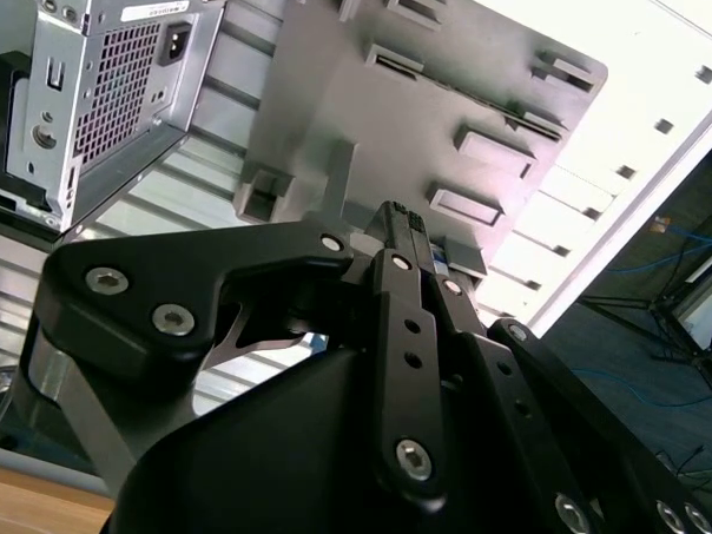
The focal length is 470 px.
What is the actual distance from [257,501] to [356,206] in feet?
1.061

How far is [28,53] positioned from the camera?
0.177m

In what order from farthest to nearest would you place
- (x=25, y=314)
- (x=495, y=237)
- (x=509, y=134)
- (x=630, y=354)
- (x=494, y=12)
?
(x=630, y=354), (x=25, y=314), (x=495, y=237), (x=509, y=134), (x=494, y=12)

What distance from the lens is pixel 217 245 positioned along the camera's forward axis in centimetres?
9.5

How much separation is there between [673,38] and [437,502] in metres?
0.364

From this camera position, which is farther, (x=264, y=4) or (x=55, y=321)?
(x=264, y=4)

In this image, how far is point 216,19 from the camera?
0.302m

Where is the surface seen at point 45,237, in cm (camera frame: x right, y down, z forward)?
(-14.0, -1.3, 20.9)

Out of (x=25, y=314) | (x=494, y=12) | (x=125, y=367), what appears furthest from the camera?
(x=25, y=314)

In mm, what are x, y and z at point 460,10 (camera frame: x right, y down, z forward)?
(67, -166, 295)

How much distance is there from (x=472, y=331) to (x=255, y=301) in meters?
0.051

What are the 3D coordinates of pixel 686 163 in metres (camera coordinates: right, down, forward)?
(0.252, -0.079, 0.347)

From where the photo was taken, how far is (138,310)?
72 mm

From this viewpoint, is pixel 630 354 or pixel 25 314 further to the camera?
pixel 630 354

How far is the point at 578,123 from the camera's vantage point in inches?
12.96

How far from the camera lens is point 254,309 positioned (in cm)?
10.6

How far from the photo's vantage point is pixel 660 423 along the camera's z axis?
1.689 meters

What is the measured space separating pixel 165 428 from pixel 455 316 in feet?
0.228

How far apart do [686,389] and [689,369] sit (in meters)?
0.101

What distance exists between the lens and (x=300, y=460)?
64 mm

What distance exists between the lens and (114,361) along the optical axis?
2.77 inches

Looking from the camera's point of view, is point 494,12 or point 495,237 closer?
point 494,12

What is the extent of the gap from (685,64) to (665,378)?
1594 mm
